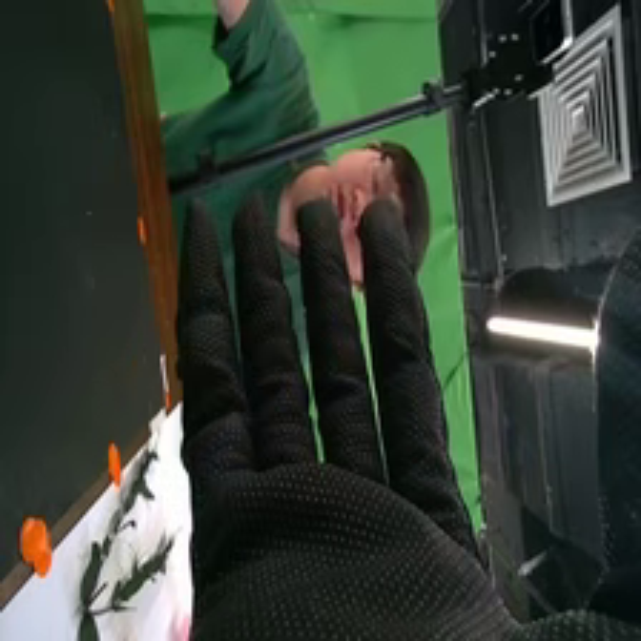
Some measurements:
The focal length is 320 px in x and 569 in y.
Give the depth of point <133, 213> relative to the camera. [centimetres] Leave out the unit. 33.2
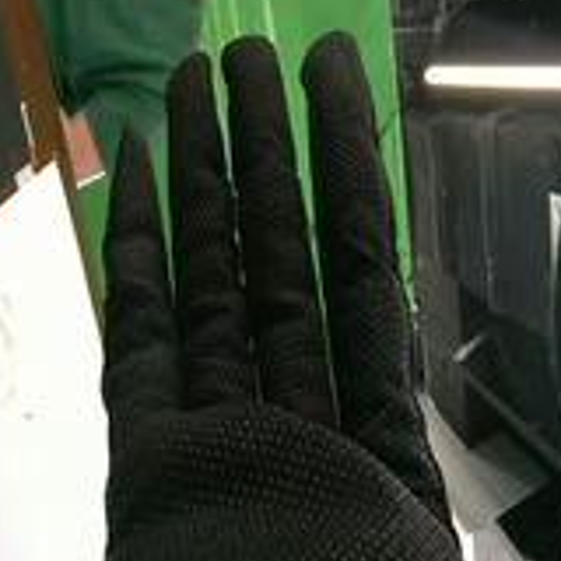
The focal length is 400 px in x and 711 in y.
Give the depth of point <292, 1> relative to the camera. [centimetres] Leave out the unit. 133.8
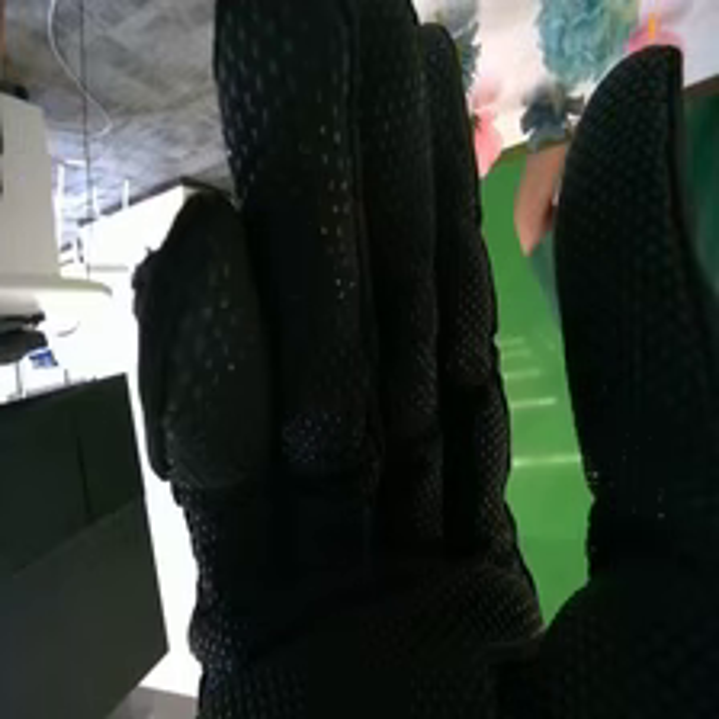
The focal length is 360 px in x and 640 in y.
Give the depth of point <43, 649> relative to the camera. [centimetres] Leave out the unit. 63.6
